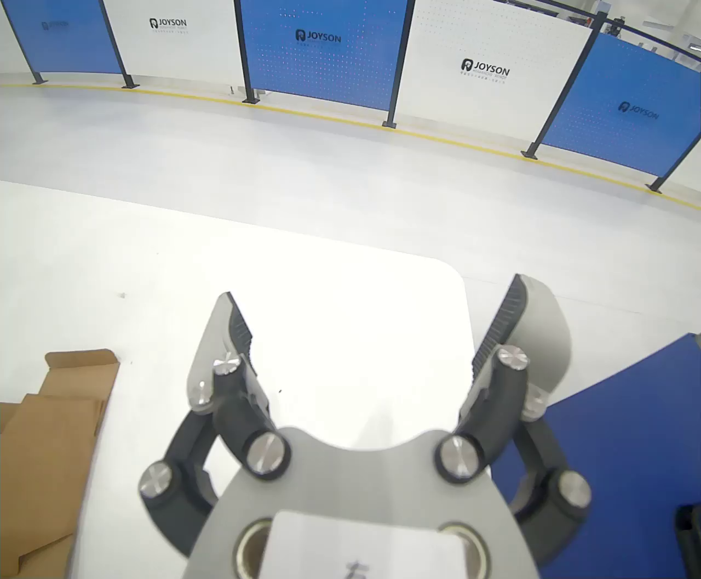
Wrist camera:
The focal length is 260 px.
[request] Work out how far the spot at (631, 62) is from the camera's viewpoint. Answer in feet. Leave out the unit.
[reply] 6.1
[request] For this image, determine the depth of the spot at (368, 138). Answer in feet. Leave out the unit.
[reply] 8.0
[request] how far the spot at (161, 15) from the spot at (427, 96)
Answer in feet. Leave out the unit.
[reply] 8.9
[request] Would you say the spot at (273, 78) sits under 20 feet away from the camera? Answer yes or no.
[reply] Yes.
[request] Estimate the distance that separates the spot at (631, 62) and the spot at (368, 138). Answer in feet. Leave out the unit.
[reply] 7.2
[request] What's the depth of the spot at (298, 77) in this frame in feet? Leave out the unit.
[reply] 8.3
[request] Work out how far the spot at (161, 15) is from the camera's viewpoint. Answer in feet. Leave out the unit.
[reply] 7.3
